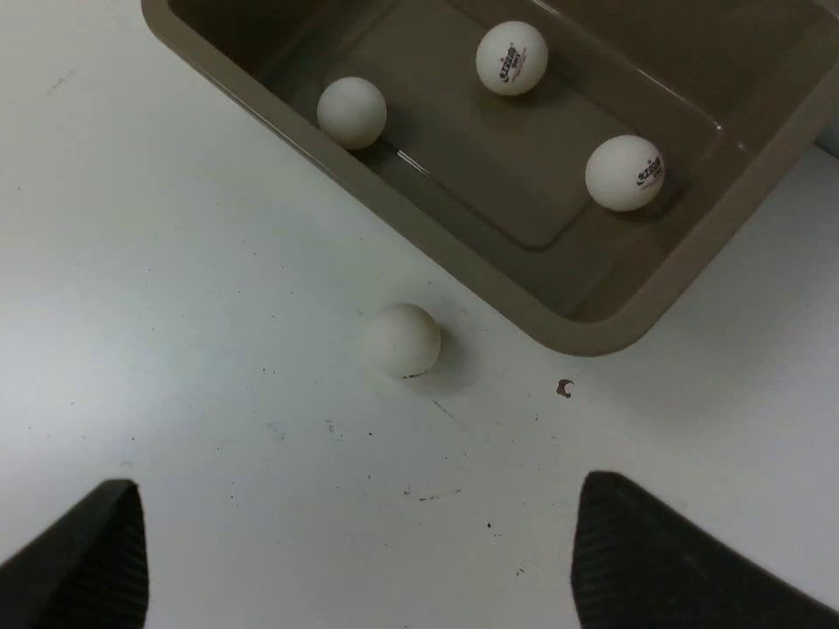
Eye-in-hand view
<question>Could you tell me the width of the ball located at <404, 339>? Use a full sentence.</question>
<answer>The ball located at <404, 339> has a width of 41 mm.</answer>
